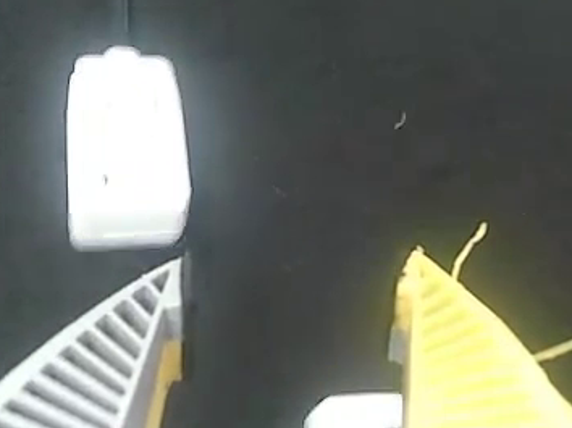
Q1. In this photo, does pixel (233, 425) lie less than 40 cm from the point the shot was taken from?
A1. yes

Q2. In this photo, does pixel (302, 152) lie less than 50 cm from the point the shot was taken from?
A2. yes

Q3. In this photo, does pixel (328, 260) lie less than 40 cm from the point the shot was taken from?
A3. yes

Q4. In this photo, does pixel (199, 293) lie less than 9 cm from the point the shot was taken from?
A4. no

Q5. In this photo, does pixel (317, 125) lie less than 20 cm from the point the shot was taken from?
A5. no

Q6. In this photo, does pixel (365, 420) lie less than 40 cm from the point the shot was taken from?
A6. yes

